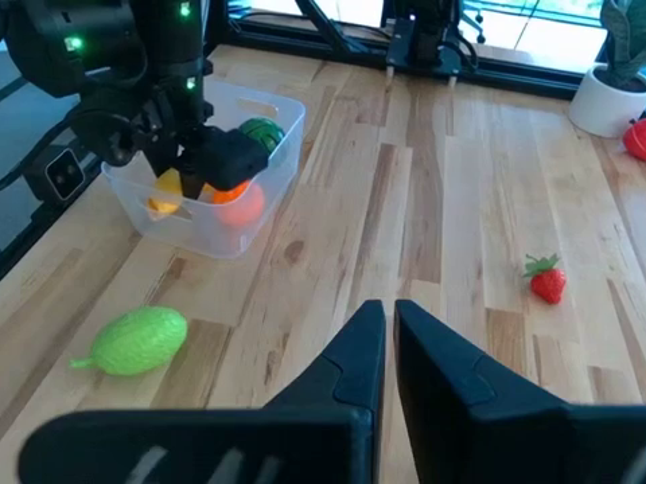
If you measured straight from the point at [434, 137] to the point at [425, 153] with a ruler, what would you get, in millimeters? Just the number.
45
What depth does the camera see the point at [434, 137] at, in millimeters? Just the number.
614
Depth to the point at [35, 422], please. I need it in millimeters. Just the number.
328
